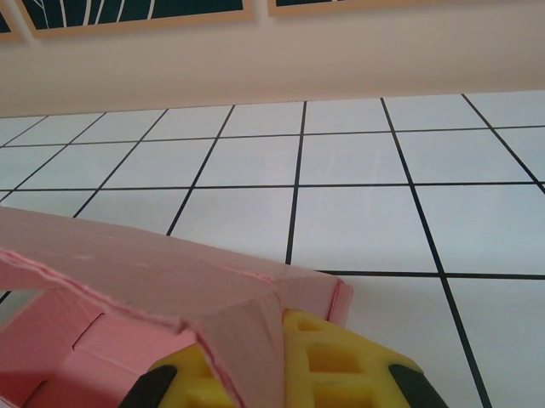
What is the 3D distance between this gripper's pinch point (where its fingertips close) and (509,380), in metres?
0.141

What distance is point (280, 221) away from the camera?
27.0cm

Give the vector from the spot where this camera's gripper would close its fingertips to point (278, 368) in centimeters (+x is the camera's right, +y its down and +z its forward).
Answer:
(-0.1, -0.4, -3.0)

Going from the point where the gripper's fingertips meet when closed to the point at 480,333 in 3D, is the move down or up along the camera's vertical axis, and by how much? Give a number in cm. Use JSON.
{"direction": "down", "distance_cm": 3.4}

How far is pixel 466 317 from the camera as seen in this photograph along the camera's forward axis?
0.189 meters

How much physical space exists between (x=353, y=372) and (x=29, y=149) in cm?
50.5

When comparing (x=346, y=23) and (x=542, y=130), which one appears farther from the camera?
(x=346, y=23)

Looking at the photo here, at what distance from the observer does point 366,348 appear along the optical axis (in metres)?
0.069

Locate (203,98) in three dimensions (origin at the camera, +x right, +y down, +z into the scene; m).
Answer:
(-0.103, -0.165, 0.507)

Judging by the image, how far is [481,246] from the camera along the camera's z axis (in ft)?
0.750

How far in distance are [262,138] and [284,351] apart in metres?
0.334

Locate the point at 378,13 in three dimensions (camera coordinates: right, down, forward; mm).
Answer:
(131, -241, 412)

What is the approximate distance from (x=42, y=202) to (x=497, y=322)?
38.6 centimetres

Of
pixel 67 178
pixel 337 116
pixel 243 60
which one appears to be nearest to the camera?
pixel 67 178

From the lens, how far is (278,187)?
30.8 centimetres

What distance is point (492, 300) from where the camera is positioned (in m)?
0.196

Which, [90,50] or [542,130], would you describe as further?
[90,50]

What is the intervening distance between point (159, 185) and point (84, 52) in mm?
311

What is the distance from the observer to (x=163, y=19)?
45.0cm

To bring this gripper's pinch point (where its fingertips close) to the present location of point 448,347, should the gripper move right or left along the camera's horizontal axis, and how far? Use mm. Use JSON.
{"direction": "right", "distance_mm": 92}

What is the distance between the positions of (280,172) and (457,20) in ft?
0.988

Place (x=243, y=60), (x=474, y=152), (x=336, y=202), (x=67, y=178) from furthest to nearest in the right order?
(x=243, y=60)
(x=67, y=178)
(x=474, y=152)
(x=336, y=202)

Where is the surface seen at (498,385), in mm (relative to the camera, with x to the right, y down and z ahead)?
(109, 86, 160)

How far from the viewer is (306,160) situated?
1.114 feet

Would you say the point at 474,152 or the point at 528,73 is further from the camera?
the point at 528,73

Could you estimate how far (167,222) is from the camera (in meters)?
0.284

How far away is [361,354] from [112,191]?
0.320 metres
